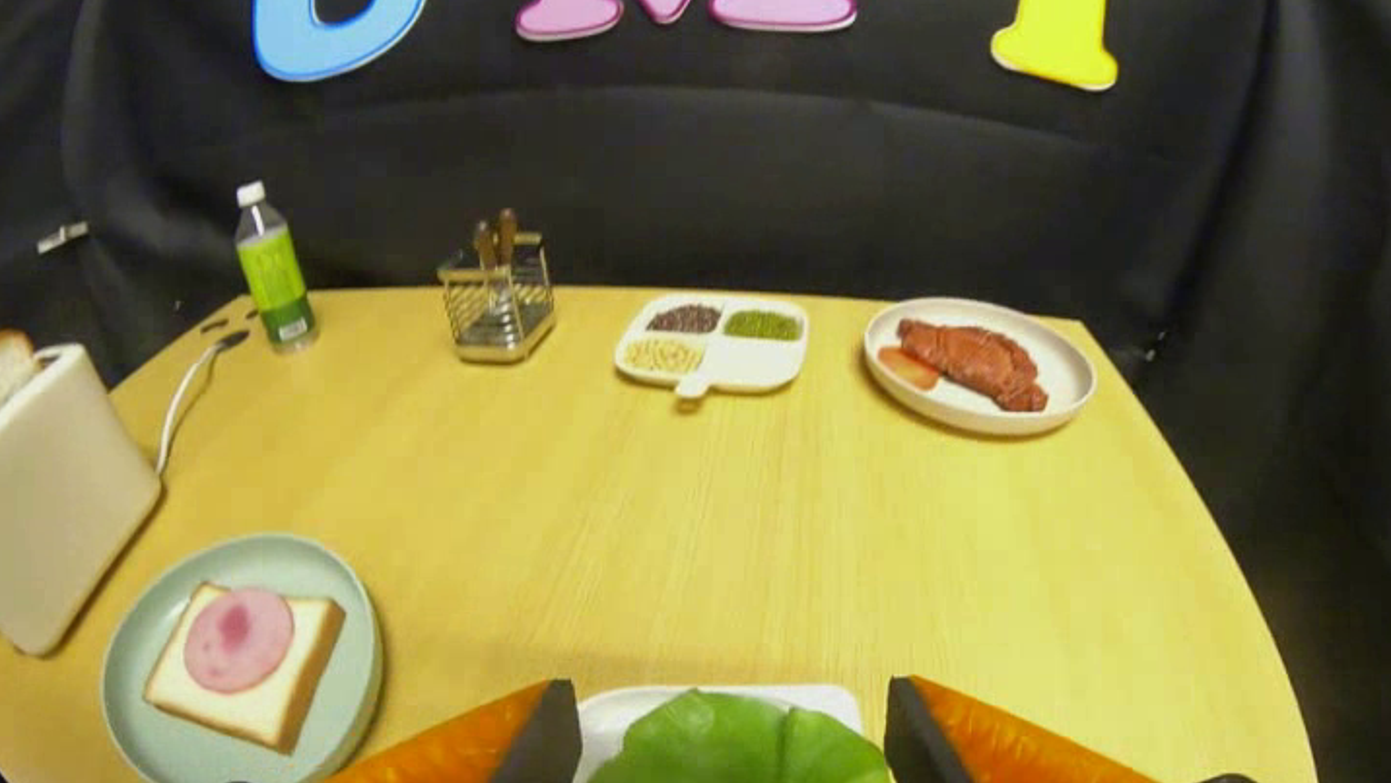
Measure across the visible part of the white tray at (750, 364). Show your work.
Physical size ≈ 16.2 cm
Opposite edges: (619, 340), (803, 355)
Size in the image = √((803 − 619)² + (355 − 340)²) = 185 px
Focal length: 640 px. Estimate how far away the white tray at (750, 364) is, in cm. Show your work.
Depth = focal length × physical size ÷ size in the image = 640 × 16.2 ÷ 185 = 56.0 cm
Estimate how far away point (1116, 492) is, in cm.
39.1
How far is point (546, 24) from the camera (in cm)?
52.8
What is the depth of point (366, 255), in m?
0.722
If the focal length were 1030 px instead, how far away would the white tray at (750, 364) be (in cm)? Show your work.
Depth = focal length × physical size ÷ size in the image = 1030 × 16.2 ÷ 185 = 90.2 cm
